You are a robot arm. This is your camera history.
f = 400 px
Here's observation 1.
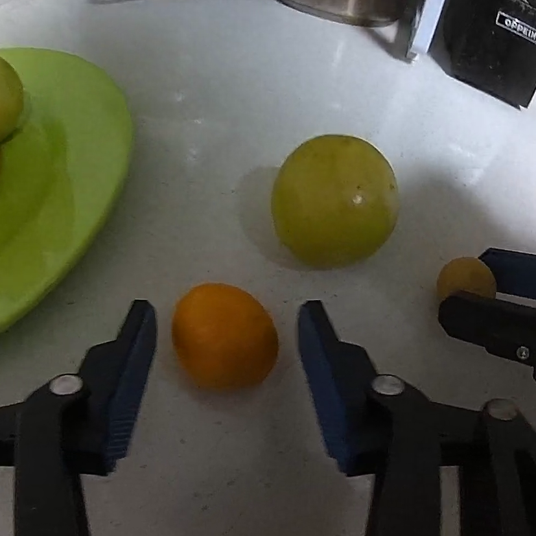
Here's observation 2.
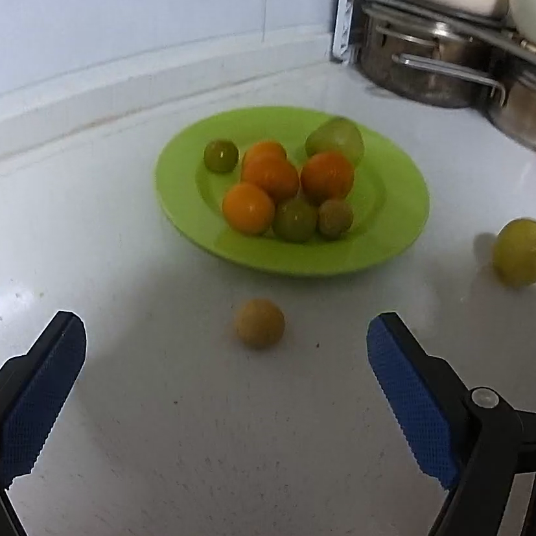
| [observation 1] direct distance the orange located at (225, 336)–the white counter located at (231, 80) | 0.182m. |
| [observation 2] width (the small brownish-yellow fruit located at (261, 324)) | 0.028m. |
